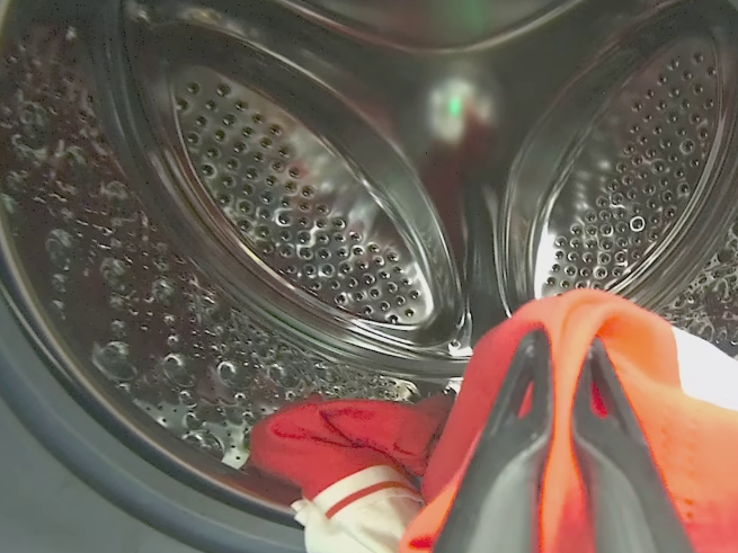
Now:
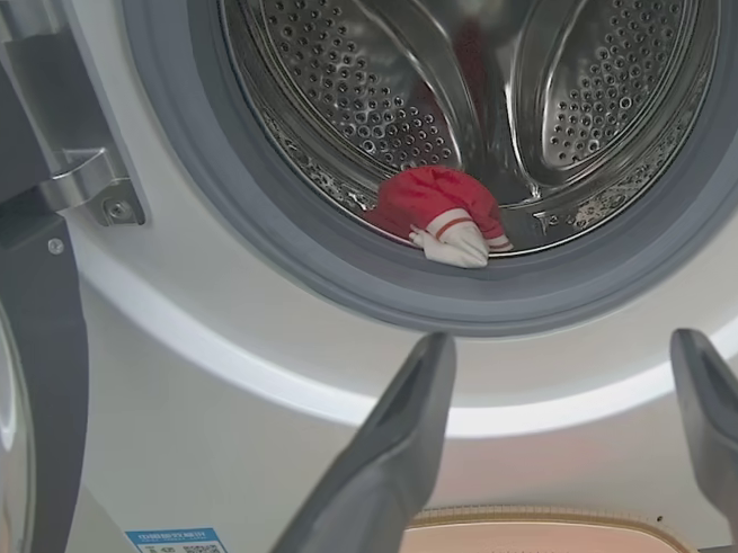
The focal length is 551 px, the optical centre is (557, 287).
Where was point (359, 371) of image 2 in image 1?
out of view
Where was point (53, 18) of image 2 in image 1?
out of view
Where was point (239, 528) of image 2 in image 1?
out of view
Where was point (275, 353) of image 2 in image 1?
out of view
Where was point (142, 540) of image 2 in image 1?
out of view
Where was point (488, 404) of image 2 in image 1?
out of view
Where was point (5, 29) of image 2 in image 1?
out of view
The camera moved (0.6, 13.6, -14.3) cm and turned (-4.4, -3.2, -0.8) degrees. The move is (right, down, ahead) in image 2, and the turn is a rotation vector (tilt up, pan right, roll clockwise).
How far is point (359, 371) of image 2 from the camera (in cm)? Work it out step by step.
Match in image 1: out of view, so can't triangulate
Depth by eye ~ 37.4 cm
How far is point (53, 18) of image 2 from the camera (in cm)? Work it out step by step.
Match in image 1: out of view, so can't triangulate
Depth by eye ~ 23.5 cm
